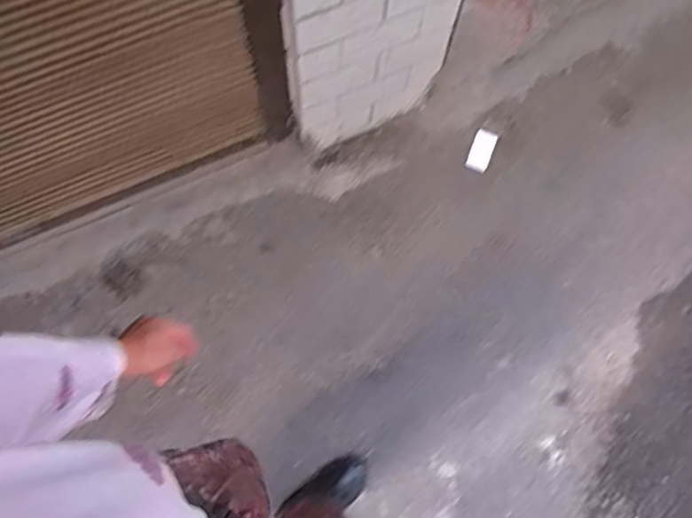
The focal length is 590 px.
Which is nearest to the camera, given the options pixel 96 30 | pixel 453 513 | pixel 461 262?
pixel 96 30

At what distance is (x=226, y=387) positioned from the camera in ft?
4.921

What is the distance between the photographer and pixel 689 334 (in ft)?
5.370

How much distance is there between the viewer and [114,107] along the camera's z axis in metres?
1.315

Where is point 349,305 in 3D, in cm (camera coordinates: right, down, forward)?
(0.8, 12.3, 156.9)

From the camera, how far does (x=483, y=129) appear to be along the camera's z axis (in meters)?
1.732

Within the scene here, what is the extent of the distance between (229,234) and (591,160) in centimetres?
106.6

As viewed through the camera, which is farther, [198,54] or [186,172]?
[186,172]

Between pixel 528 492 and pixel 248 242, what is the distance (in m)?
0.965

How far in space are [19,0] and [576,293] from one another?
4.696 ft

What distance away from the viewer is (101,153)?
142.7cm

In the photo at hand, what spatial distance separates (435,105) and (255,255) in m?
0.686

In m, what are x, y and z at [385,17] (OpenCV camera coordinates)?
(0.085, -0.522, 1.282)

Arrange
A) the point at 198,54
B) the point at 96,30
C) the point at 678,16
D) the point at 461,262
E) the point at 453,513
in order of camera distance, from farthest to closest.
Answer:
the point at 678,16
the point at 461,262
the point at 453,513
the point at 198,54
the point at 96,30

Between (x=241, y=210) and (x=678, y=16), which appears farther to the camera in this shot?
(x=678, y=16)

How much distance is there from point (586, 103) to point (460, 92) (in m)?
0.384

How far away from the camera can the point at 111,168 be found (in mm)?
1488

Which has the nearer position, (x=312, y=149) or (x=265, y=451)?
(x=265, y=451)

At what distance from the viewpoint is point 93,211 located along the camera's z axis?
159.0cm

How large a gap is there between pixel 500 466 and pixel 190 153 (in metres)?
1.133

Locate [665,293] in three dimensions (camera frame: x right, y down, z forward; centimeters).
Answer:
(89.1, 9.5, 165.4)

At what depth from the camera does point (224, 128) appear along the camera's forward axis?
1.534m

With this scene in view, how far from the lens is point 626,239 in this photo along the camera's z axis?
5.493 ft
